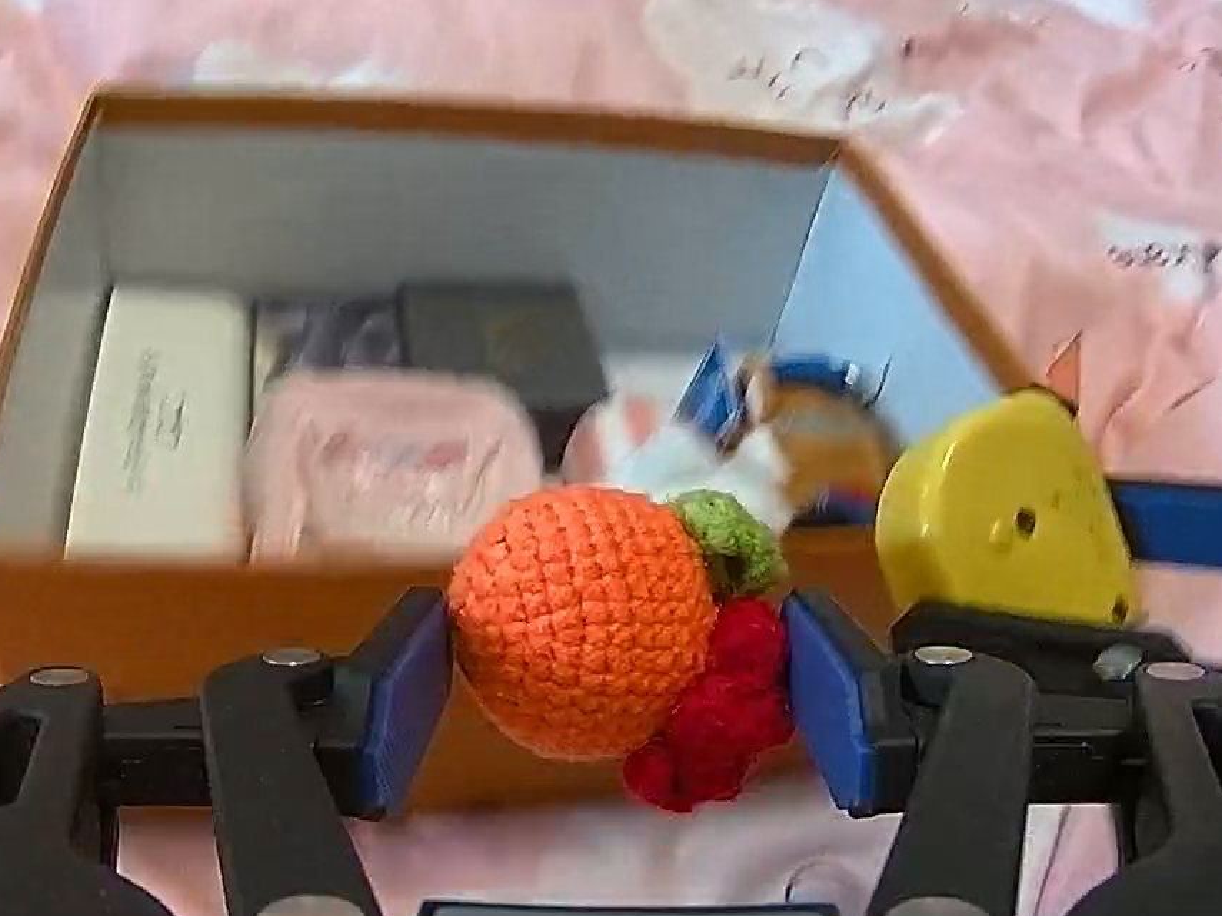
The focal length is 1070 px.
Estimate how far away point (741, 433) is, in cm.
37.0
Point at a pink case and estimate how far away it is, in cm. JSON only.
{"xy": [389, 465], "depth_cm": 31.5}
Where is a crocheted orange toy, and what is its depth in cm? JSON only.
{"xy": [611, 626], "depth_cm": 13.6}
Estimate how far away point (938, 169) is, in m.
0.626
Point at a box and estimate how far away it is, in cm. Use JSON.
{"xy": [691, 233], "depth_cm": 44.4}
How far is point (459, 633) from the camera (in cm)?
14.1
